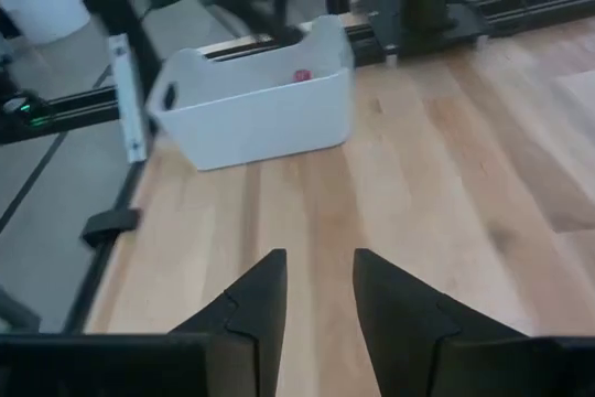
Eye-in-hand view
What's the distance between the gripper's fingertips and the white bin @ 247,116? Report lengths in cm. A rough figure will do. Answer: Around 25 cm to the white bin @ 247,116.
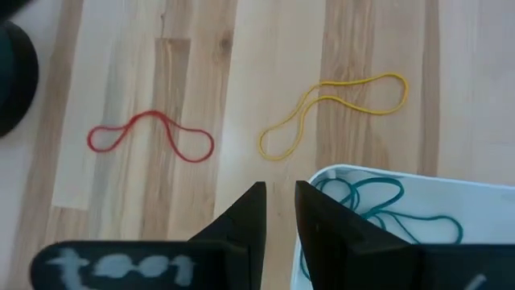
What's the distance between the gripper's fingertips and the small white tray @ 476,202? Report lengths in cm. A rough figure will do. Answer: Around 21 cm to the small white tray @ 476,202.
